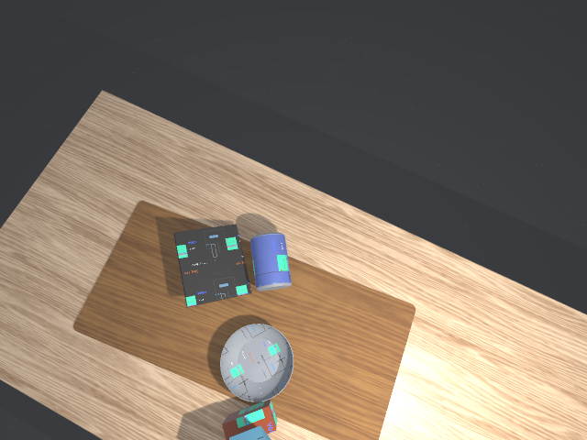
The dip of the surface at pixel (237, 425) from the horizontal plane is 0°.
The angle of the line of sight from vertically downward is 15°.
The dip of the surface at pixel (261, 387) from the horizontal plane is 36°.
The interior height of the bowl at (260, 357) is 3.4 cm.
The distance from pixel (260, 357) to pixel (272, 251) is 21.8 cm.
